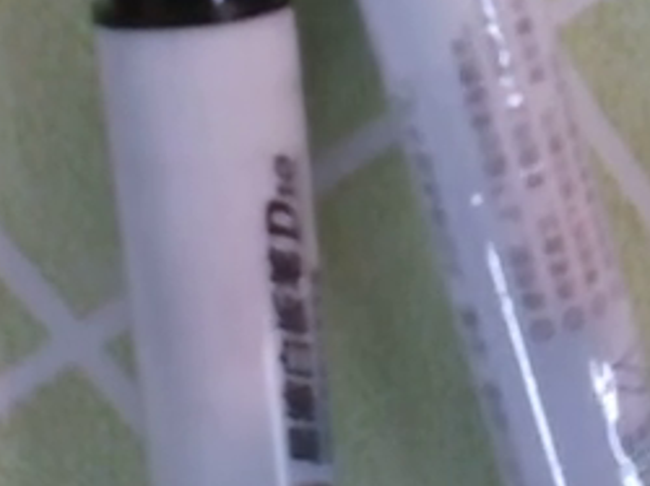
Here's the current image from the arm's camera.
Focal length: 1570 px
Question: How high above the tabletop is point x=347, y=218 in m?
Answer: 0.000 m

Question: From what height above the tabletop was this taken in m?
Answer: 0.132 m

